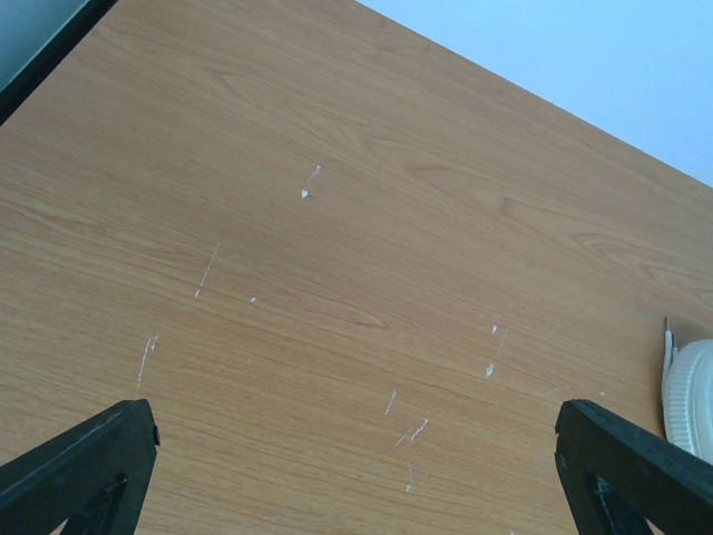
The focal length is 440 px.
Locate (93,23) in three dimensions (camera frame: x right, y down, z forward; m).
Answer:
(-0.239, -0.227, 0.398)

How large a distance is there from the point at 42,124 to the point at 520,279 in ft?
1.401

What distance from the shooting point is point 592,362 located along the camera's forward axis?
1.346ft

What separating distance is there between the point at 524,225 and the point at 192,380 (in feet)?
1.152

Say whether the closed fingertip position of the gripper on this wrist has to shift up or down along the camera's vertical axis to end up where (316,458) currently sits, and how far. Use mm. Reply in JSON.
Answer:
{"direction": "down", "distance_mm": 95}

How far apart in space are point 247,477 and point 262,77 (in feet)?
1.144

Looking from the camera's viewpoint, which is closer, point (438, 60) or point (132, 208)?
point (132, 208)

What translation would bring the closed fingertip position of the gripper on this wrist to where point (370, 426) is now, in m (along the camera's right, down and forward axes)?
(0.013, 0.080, 0.223)

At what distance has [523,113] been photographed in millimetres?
535

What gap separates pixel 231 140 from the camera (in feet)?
1.237

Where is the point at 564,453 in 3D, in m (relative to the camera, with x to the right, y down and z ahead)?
(0.045, 0.039, 0.091)

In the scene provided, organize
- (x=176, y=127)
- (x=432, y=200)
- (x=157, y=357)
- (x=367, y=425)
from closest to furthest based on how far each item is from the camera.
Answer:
(x=157, y=357) → (x=367, y=425) → (x=176, y=127) → (x=432, y=200)

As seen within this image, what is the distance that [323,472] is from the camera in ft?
0.967

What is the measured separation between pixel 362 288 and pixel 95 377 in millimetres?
199

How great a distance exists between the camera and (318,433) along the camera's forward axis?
0.304 meters

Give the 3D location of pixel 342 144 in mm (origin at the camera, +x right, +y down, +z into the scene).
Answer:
(-9, -120, 417)

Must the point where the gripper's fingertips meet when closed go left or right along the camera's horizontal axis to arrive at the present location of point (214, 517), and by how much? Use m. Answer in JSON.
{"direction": "left", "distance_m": 0.085}

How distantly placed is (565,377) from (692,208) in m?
0.363

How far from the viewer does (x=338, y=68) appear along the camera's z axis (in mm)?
458

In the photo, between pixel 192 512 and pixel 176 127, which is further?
pixel 176 127

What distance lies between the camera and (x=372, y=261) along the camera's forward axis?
0.375m

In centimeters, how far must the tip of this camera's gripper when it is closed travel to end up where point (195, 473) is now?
22.1

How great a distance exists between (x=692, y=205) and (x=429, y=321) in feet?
1.509

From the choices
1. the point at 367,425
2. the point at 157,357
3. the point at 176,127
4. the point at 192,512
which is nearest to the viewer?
the point at 192,512

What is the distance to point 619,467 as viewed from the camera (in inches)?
2.83

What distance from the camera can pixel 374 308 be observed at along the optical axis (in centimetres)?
35.8
